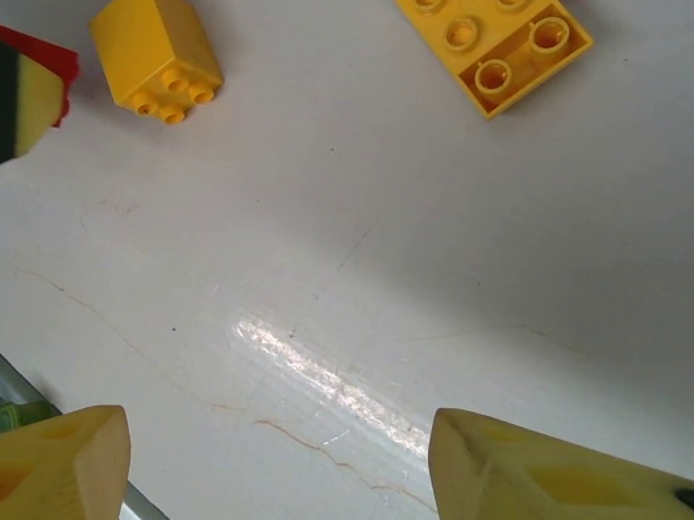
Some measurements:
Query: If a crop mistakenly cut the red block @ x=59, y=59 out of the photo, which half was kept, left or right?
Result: Right
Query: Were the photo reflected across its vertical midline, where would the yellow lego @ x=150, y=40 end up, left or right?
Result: Right
